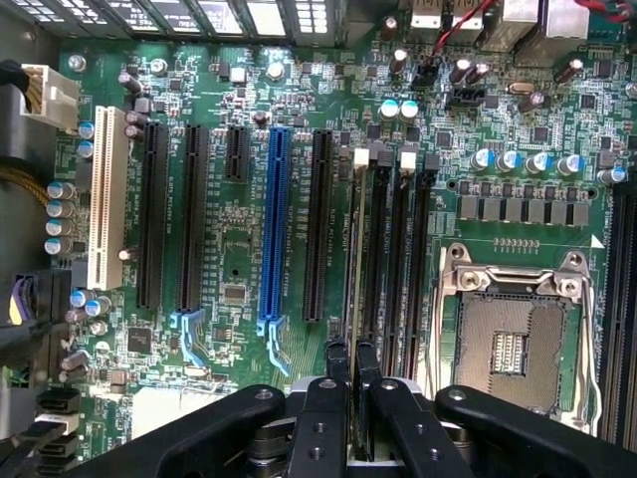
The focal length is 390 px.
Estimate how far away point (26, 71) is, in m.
0.169
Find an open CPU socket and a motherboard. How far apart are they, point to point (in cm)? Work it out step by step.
Open CPU socket: pixel (508, 340), depth ≈ 18.7 cm
Motherboard: pixel (240, 330), depth ≈ 19.5 cm
Gap across the image ≈ 13.0 cm
Depth gap = 19.5 − 18.7 = 0.8 cm
Straight-line distance = √(gap across the image² + depth gap²) = √(13.0² + 0.8²) = 13.0 cm
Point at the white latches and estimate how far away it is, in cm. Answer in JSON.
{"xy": [407, 155], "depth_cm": 17.0}
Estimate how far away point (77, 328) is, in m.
0.198
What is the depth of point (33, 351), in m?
0.148
